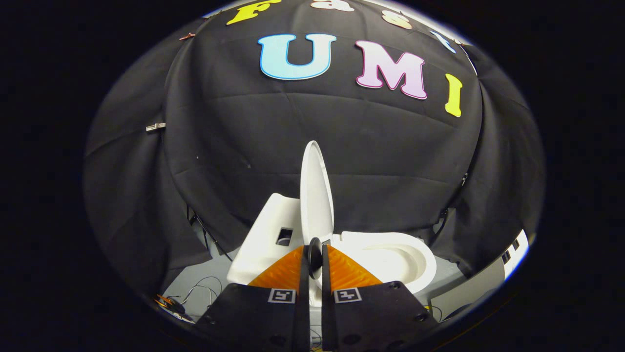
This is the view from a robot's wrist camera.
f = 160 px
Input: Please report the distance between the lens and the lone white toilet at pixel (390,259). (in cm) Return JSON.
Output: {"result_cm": 56.6}
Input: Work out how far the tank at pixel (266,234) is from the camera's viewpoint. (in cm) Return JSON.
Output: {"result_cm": 36.3}
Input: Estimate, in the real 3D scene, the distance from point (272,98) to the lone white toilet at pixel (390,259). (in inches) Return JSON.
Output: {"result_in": 36.2}
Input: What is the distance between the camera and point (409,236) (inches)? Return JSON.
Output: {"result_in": 23.1}
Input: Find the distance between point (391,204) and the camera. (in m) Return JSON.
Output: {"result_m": 0.851}
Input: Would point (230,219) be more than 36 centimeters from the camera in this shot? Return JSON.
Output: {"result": true}
